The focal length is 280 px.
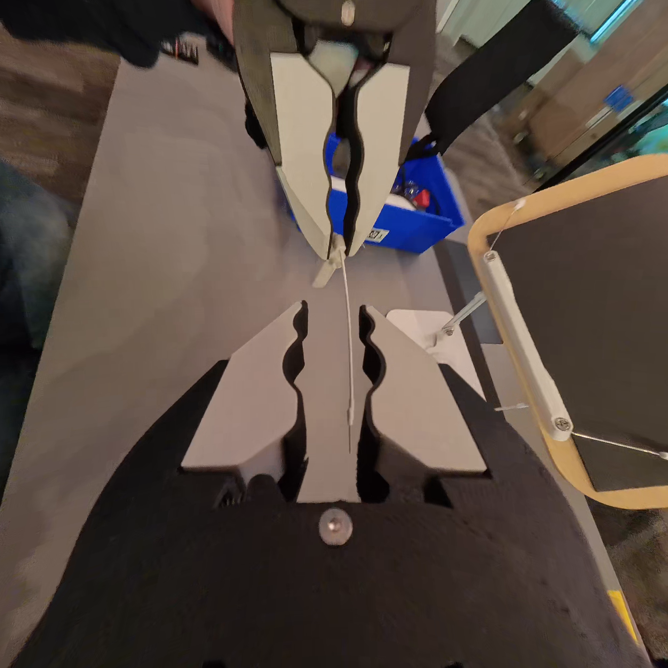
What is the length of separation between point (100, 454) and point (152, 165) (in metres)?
0.377

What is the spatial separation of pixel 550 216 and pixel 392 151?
0.289m

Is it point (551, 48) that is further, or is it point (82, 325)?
point (551, 48)

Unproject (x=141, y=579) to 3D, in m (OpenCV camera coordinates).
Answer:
(-0.030, 0.038, 0.043)

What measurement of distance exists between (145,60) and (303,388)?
0.341 meters

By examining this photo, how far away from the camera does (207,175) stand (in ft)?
1.407

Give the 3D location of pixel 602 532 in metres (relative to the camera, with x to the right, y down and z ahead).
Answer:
(1.402, 1.036, 1.462)

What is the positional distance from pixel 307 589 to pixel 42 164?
1.565 meters

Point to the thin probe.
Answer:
[349, 347]

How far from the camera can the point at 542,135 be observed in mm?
3057

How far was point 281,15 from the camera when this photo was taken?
0.113 meters

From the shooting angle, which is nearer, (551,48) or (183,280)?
(183,280)

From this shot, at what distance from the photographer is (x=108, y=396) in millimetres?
273

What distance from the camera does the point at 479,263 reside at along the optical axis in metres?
0.345

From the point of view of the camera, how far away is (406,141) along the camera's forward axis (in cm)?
14.9

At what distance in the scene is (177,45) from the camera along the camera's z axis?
1.688ft

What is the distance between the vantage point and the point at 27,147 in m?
1.010

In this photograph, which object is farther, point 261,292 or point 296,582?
point 261,292
